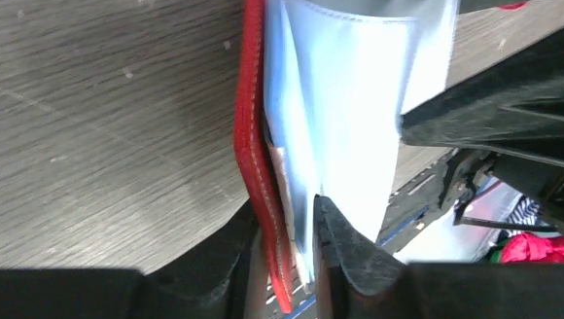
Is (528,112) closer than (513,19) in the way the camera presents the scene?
Yes

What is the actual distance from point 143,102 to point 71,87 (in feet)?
0.075

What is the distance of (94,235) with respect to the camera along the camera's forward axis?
0.496 ft

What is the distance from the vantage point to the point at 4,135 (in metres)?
0.111

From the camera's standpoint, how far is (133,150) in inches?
5.56

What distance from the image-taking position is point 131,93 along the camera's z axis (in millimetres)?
129

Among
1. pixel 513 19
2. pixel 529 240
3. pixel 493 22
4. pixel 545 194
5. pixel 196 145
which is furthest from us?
pixel 529 240

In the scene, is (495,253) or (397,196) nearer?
(397,196)

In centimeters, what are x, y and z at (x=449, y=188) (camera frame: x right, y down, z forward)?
(16.0, 2.7, 39.6)

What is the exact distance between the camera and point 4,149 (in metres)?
0.113

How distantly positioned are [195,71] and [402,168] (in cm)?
21.2

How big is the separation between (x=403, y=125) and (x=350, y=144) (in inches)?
0.77

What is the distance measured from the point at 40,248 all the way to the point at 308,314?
0.243 meters

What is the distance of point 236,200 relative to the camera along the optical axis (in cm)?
19.6

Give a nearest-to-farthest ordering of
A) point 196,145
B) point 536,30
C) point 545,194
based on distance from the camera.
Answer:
point 196,145 → point 536,30 → point 545,194

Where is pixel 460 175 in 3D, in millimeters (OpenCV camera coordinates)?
(170, 15, 394)

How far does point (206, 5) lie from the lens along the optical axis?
0.128 metres

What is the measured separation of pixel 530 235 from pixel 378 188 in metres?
0.848

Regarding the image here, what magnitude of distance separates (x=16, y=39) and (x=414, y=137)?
0.389 ft

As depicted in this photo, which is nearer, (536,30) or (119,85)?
(119,85)

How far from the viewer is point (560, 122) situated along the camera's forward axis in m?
0.126

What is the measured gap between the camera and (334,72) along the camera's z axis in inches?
4.92

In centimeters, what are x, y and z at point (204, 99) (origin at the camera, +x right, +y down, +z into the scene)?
(-2.7, -2.1, 14.9)
